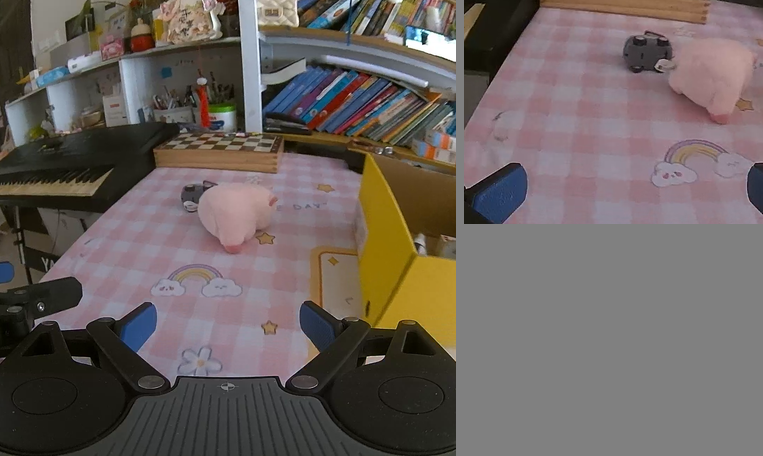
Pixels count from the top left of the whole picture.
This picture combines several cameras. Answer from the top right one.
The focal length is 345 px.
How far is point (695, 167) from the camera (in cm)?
30.6
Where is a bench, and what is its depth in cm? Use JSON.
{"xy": [602, 128], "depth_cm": 33.6}
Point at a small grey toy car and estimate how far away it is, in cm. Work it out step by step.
Location: (646, 52)
Edge pixels: (622, 52), (672, 51)
Apparent span = sqrt((672 - 622)^2 + (52 - 51)^2) = 50 px
Actual span: about 6.2 cm
Distance = focal length * actual span / apparent span = 345 * 6.2 / 50 = 42.8 cm
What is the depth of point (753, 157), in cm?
32.4
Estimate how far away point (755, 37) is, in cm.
57.0
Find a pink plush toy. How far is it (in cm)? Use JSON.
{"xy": [710, 72], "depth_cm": 33.8}
